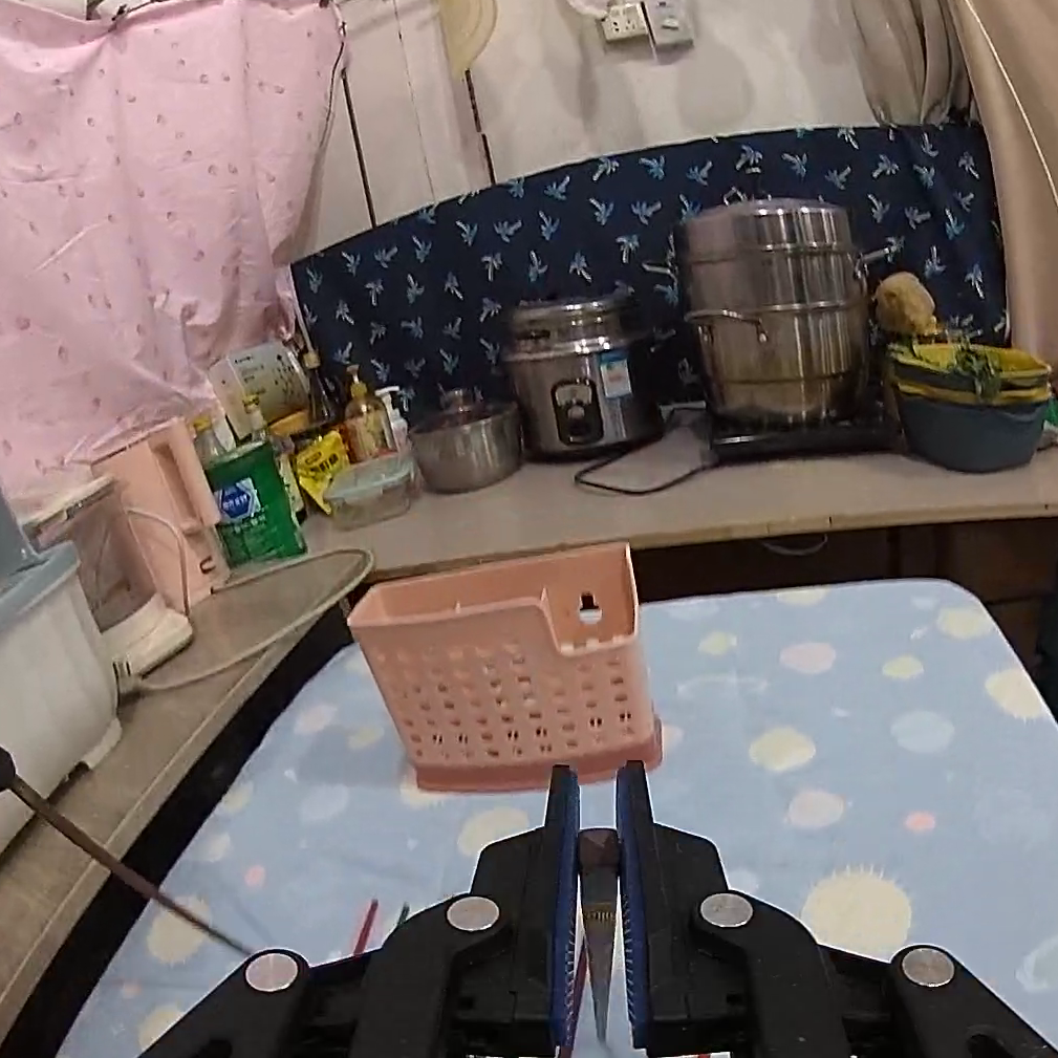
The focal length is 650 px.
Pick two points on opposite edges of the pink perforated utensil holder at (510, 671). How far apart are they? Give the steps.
True span: about 16.0 cm
Edges: (485, 565), (524, 789)
Apparent span = sqrt((524 - 485)^2 + (789 - 565)^2) = 227 px
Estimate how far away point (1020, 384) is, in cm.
65.2
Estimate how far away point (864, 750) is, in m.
0.414
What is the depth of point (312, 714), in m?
0.592
